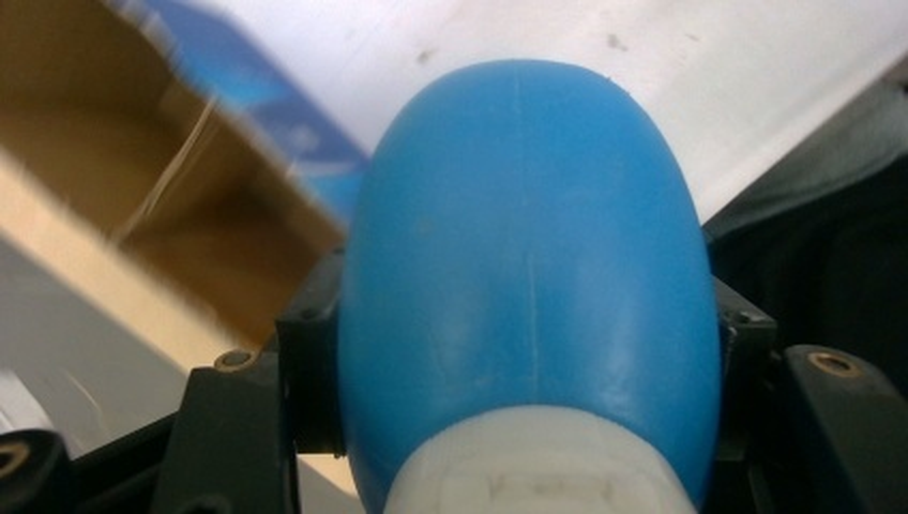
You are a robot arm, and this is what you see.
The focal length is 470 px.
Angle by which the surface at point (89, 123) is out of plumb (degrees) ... 5
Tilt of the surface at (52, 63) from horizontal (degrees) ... 83
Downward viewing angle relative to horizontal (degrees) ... 69
